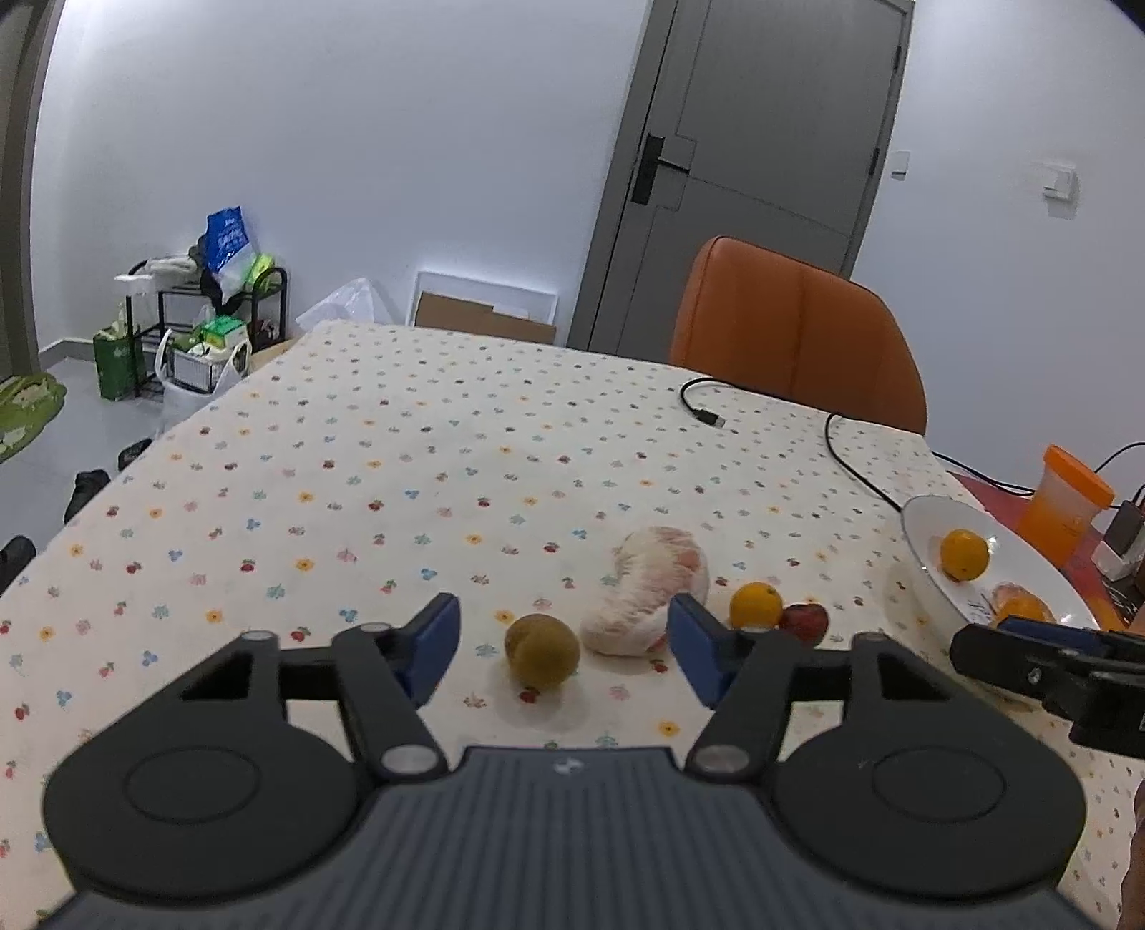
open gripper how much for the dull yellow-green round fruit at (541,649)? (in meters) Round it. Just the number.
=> 0.03
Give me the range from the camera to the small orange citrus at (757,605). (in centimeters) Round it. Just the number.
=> 23
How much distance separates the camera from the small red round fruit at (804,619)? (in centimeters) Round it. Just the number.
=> 22
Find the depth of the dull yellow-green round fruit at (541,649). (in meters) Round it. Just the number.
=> 0.18
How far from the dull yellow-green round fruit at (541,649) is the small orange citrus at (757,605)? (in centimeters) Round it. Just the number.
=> 11
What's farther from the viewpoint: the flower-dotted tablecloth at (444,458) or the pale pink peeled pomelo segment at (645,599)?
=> flower-dotted tablecloth
